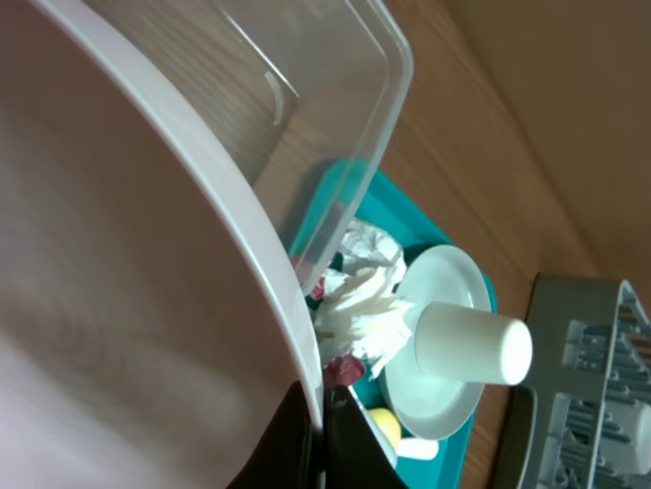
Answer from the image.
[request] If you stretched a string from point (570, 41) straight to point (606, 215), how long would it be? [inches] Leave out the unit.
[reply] 12.4
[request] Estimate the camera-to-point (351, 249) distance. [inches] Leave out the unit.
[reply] 13.3
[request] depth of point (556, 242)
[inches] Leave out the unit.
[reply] 26.5
